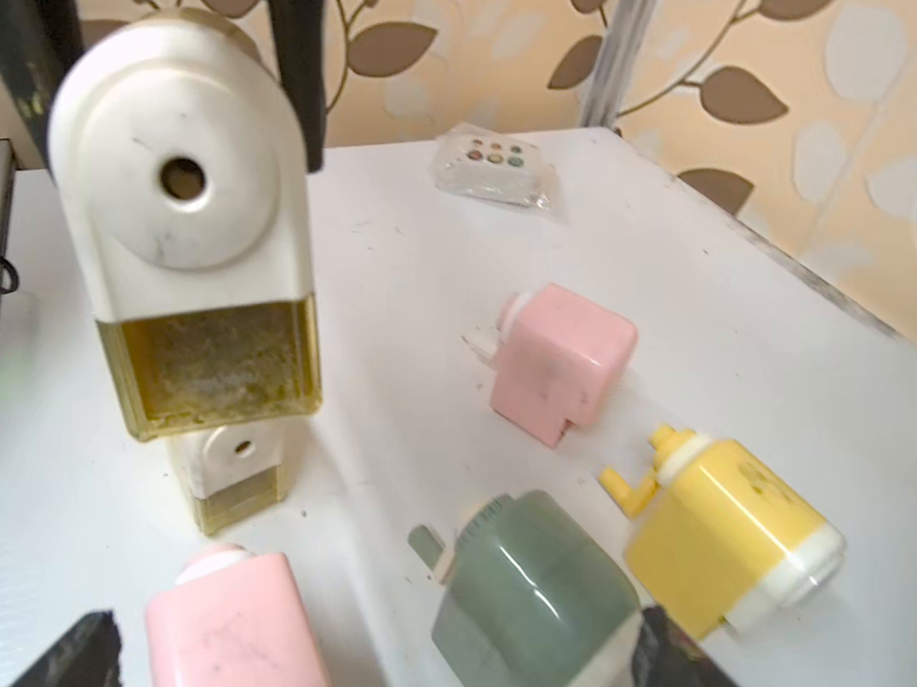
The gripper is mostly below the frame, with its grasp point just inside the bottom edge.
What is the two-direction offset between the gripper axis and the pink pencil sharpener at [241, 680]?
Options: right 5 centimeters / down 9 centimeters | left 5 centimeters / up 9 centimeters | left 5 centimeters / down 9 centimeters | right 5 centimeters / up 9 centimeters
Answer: left 5 centimeters / down 9 centimeters
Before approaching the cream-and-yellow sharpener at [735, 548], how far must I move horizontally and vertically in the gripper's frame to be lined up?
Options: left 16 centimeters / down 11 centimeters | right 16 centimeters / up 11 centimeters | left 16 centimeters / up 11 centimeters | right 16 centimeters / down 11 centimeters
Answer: right 16 centimeters / down 11 centimeters
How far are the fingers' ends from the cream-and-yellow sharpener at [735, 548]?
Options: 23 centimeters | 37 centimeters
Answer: 23 centimeters
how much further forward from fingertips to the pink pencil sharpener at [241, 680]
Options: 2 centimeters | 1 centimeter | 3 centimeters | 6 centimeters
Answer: 6 centimeters
